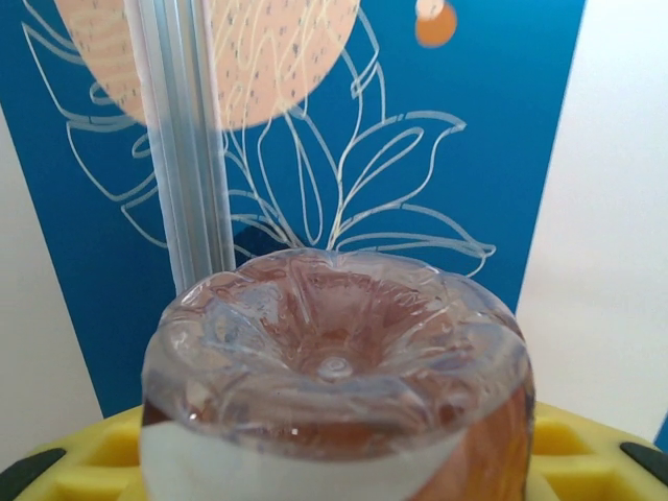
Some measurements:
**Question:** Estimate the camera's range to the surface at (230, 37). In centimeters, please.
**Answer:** 30.6 centimeters

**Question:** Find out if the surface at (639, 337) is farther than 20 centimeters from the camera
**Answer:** Yes

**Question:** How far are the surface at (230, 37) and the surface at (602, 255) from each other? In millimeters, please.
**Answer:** 314 millimeters

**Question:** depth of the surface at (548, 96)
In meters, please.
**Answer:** 0.259 meters

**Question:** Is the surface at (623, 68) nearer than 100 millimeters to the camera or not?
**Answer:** No

